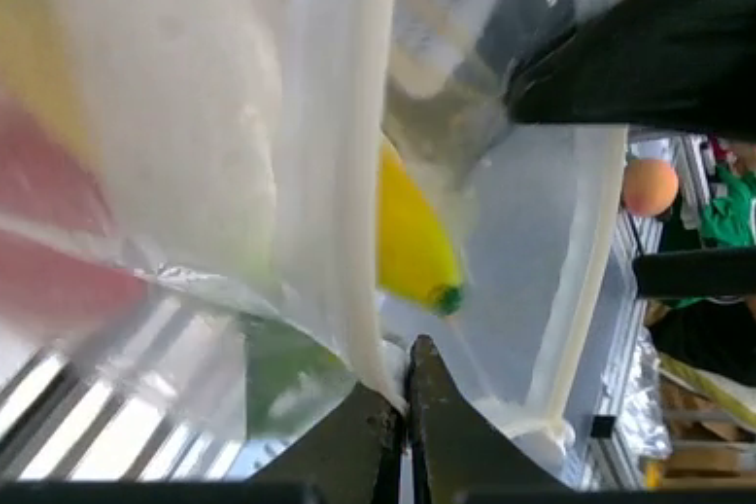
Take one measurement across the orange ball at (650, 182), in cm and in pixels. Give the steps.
Actual size ~ 7.4 cm
Endpoints: (650, 158), (650, 215)
Size in pixels = 215 - 158 = 57 px
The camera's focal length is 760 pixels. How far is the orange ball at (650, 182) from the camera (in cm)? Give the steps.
Distance from the camera = focal length * actual size / size in pixels = 760 * 7.4 / 57 = 98.7 cm
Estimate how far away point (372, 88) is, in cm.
8.8
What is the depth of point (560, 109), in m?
0.12
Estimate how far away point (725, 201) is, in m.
1.41
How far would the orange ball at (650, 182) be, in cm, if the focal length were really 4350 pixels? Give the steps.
Distance from the camera = focal length * actual size / size in pixels = 4350 * 7.4 / 57 = 564.7 cm
